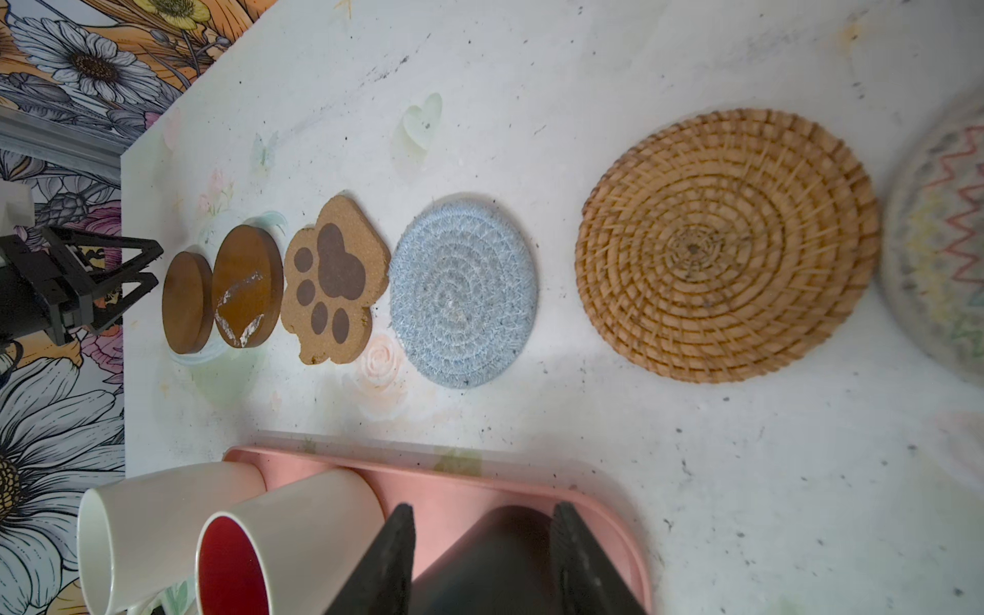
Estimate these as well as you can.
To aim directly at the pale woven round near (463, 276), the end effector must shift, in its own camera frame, up.
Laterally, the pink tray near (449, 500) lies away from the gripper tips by 0.7 inches to the left.
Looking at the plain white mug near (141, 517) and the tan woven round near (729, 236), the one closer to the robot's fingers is the tan woven round.
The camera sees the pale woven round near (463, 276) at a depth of 8.1 inches.
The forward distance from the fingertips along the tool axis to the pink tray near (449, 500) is 3.3 inches.
